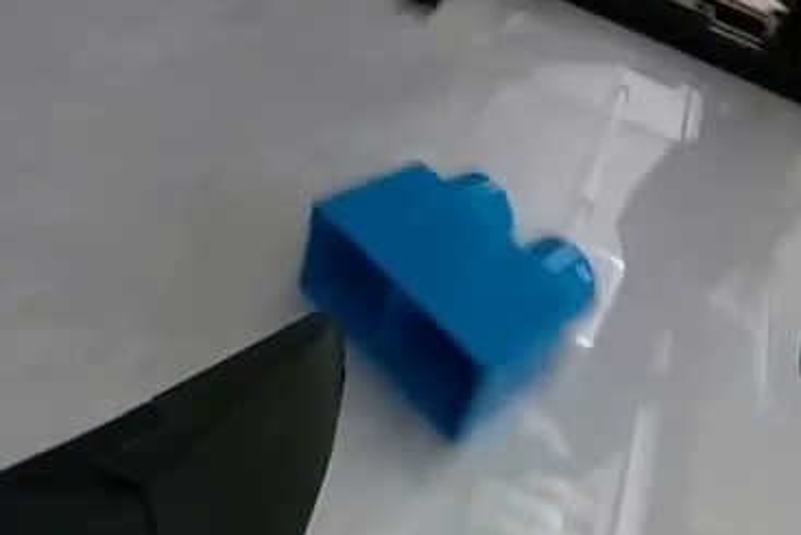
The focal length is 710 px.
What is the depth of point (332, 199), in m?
0.185
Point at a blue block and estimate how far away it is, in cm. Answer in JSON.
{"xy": [450, 300], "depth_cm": 17.3}
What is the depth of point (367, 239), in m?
0.179
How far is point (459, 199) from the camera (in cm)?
19.8
